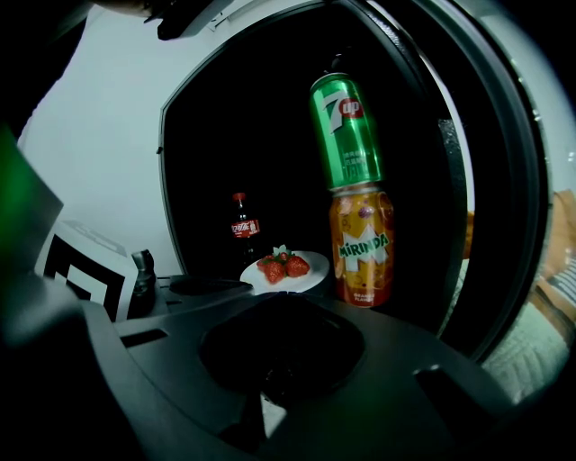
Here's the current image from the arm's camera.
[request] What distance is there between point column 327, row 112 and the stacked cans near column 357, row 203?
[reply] 7.5 cm.
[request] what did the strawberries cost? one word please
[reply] unknown
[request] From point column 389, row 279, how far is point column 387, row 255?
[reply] 2.3 cm.
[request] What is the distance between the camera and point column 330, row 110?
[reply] 8.2 cm.
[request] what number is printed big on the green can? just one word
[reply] seven
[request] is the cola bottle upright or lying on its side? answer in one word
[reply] upright
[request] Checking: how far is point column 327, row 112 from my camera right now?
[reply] 8.4 cm.
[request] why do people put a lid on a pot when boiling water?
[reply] it traps the heat so the water boils faster.
